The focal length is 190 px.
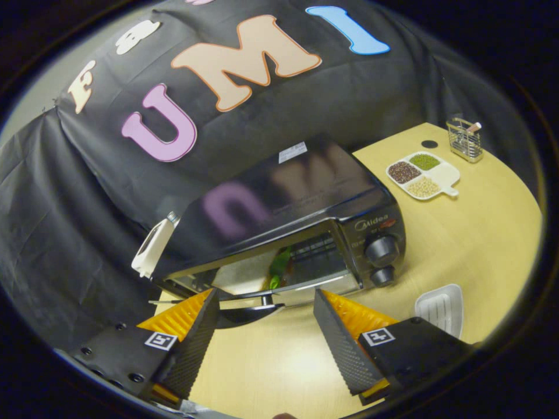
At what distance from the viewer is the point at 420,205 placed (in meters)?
0.290

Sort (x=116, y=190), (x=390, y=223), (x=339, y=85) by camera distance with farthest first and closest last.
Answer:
1. (x=116, y=190)
2. (x=339, y=85)
3. (x=390, y=223)

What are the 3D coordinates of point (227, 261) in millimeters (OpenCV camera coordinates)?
(-49, 57, 171)

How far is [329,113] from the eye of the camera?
0.475 meters

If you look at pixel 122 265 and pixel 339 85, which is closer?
pixel 339 85

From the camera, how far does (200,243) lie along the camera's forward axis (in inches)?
8.26

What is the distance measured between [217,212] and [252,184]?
0.065 meters

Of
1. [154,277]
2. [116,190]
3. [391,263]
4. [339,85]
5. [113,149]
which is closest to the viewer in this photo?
[391,263]

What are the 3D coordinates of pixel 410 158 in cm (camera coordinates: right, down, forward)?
(32.9, -14.9, 37.8)

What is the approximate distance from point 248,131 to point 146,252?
499mm

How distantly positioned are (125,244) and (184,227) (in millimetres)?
637

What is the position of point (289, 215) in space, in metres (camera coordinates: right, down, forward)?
(0.008, 0.005, 0.165)

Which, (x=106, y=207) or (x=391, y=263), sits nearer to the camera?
(x=391, y=263)

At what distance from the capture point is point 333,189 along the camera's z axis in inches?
6.35

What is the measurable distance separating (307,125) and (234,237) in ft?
1.533

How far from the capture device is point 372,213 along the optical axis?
12.9 cm

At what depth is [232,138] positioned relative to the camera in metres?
0.534

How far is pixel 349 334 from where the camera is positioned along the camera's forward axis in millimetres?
70

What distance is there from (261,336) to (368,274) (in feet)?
0.729

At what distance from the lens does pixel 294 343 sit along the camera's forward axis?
225 millimetres

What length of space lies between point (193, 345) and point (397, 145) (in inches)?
24.74

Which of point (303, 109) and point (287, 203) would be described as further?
point (303, 109)

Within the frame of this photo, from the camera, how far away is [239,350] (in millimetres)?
247
